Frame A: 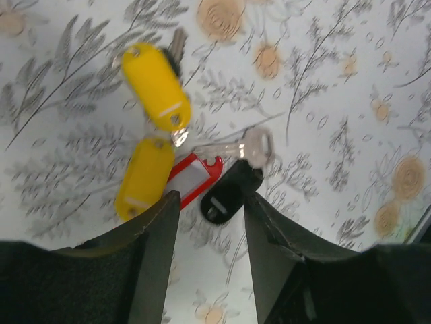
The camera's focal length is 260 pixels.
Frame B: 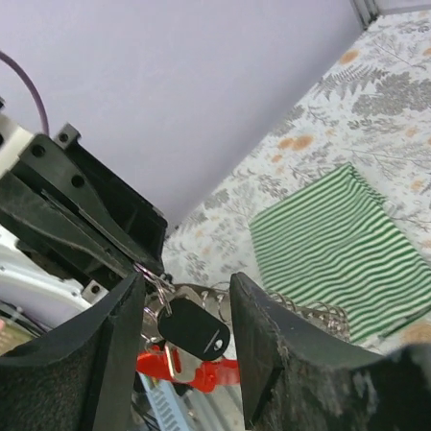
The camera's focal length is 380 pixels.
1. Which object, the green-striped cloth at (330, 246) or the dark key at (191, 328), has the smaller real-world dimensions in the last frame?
The dark key
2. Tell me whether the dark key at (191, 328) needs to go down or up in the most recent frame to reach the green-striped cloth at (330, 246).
Up
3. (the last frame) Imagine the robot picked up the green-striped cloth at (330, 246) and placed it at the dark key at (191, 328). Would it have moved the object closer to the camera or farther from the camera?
Closer
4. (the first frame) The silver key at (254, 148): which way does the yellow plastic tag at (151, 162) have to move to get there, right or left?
Right
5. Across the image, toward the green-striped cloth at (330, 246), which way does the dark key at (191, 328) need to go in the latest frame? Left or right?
Right
